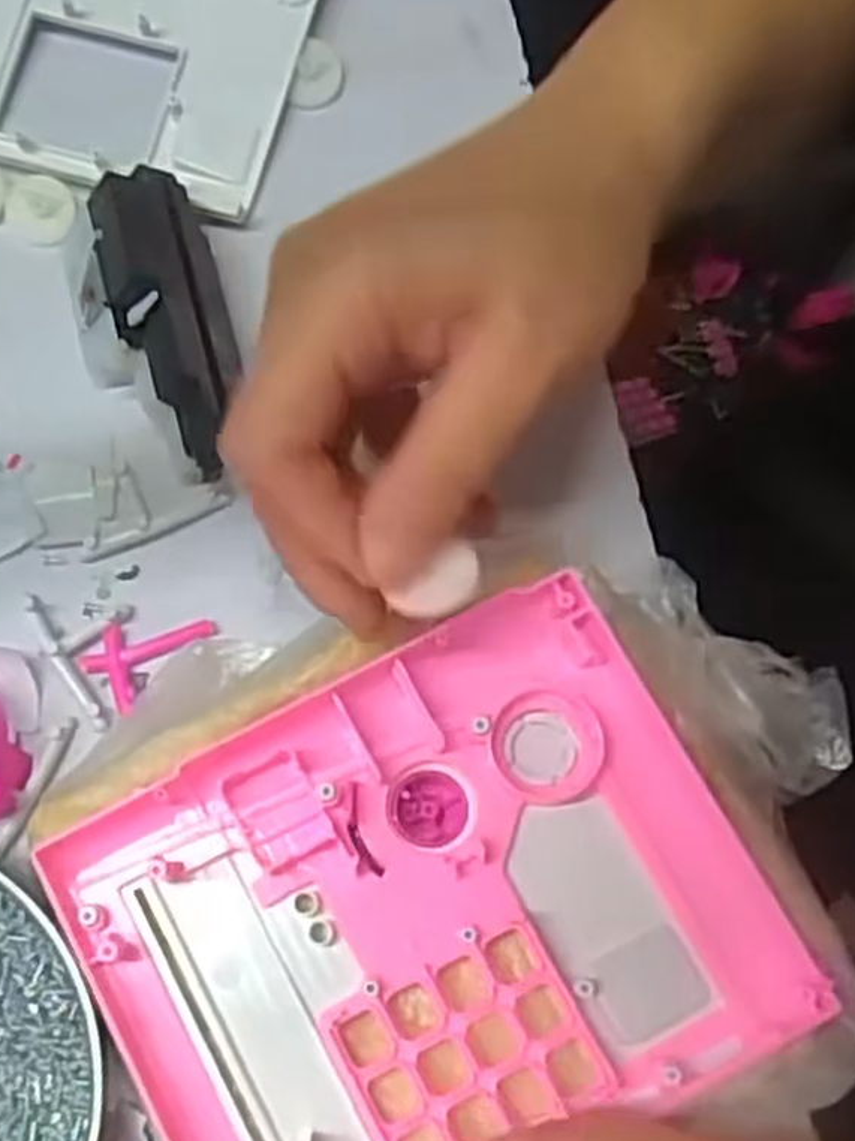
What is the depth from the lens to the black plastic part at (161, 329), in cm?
34.3
